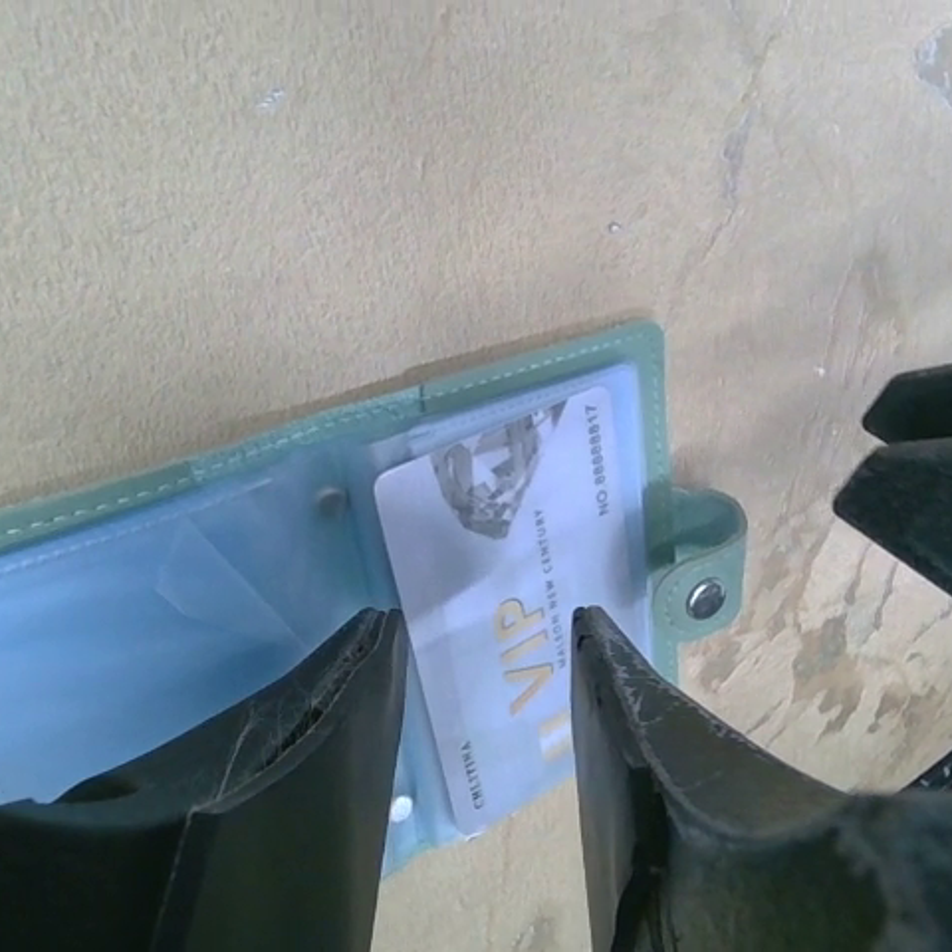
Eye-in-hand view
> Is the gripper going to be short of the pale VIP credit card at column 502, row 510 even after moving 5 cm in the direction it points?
No.
